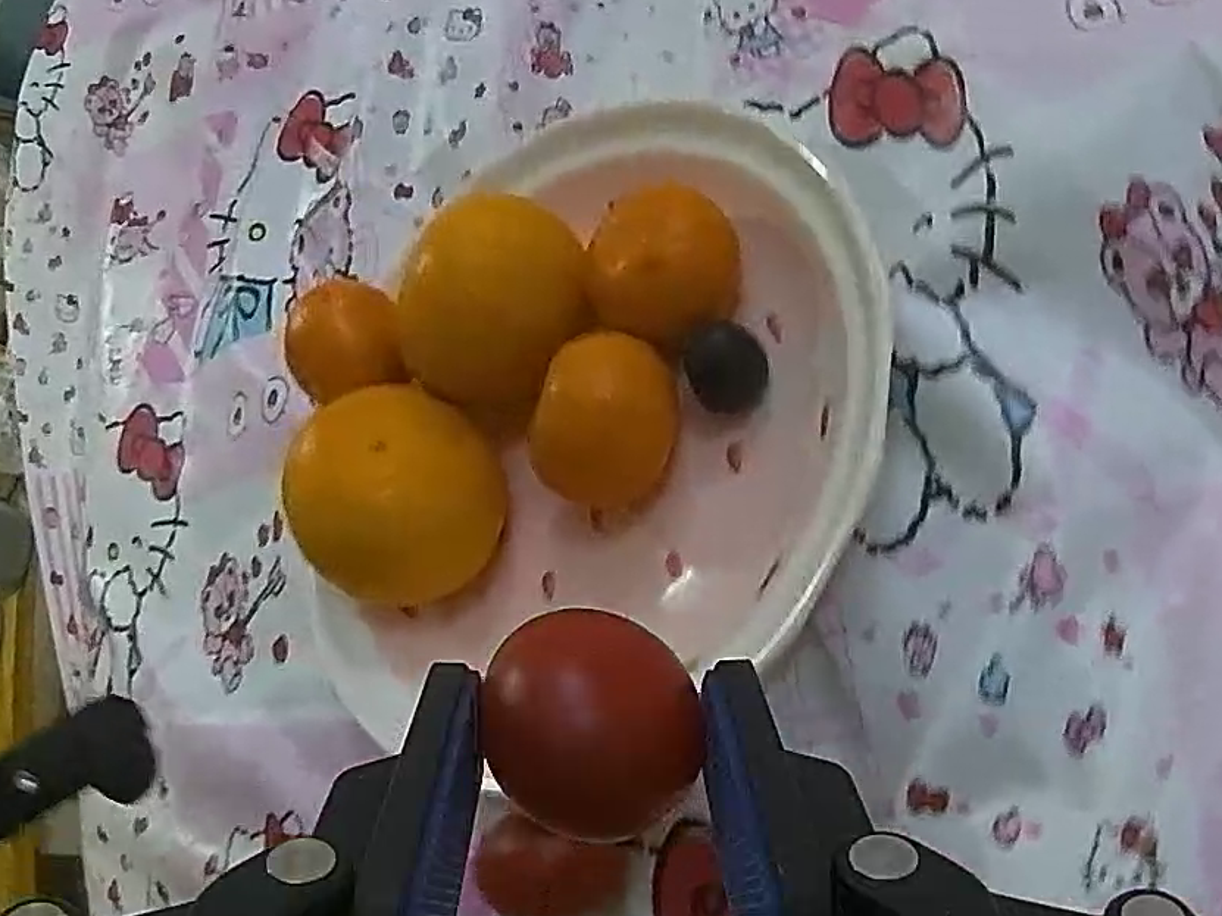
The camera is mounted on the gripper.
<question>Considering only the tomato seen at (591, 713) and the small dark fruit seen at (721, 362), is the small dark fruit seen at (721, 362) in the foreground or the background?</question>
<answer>the background</answer>
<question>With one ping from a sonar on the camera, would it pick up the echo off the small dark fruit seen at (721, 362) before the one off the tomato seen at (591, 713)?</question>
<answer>no</answer>
